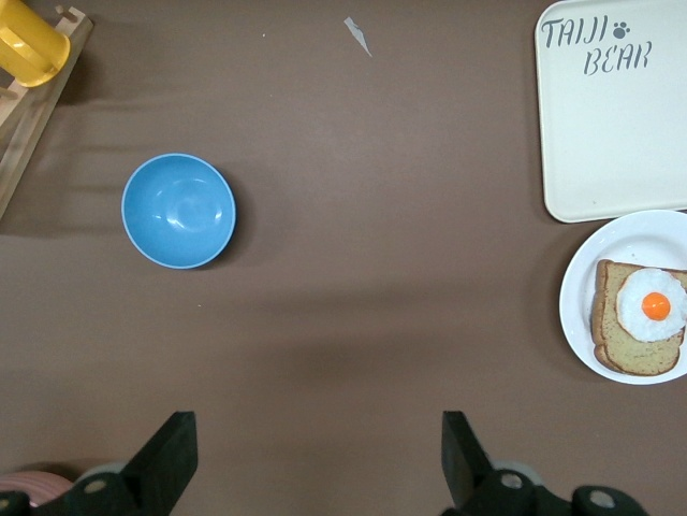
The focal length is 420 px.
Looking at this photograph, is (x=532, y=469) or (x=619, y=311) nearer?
(x=619, y=311)

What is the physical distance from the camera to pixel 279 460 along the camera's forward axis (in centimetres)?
57.5

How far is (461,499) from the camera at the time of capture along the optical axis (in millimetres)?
117

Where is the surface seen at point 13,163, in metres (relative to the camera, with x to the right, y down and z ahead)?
(-0.417, -0.123, 0.515)

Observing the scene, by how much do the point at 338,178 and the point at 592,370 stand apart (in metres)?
0.423

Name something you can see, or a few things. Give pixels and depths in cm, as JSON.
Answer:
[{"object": "plate", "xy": [585, 302], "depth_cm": 53.6}, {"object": "blue bowl", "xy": [178, 211], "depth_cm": 52.3}, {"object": "tray", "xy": [612, 140], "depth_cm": 51.6}]

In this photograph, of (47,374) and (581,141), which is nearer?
(581,141)

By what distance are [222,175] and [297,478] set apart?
42.5 cm

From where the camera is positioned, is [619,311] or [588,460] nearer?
[619,311]

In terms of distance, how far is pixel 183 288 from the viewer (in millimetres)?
547

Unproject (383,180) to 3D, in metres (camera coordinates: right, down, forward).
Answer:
(0.047, -0.105, 0.527)

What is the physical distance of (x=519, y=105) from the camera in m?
0.514

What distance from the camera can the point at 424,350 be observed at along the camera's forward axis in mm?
553

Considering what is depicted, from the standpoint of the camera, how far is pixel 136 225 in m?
0.497

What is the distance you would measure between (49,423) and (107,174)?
1.164 ft

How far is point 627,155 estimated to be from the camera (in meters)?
0.518

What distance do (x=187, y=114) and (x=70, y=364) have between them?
373 millimetres

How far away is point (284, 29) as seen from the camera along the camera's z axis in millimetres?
506
